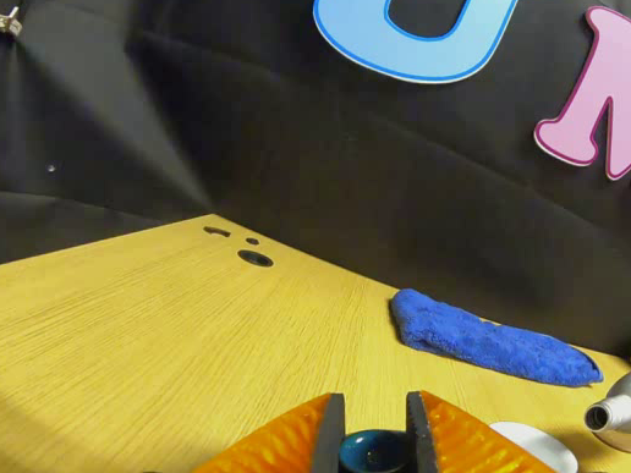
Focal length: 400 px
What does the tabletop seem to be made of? It looks like light-coloured wood or a wood-grain laminate.
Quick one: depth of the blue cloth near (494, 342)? ~17.9 inches
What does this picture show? A gripper with orange fingers faces a light wooden tabletop with a folded blue cloth on it and a black backdrop behind.
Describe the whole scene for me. A light wood table stands in front of a black sheet with large blue and pink letter cutouts on it. A blue cloth lies toward the back right of the table, with a white round object and a shiny metallic item near the right edge. Orange gripper fingers come in from the bottom of the frame.
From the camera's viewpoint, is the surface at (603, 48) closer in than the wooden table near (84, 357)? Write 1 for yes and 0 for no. 0
